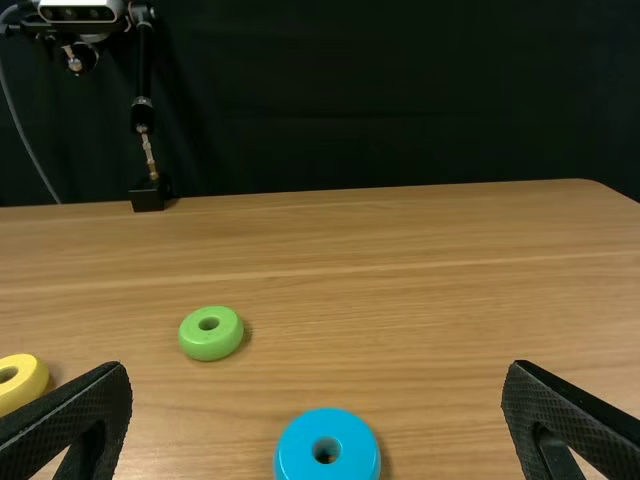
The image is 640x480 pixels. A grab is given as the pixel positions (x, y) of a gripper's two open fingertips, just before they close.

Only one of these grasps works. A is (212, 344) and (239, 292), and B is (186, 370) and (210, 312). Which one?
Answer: B

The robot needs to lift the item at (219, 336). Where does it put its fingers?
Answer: [[168, 351], [255, 327]]

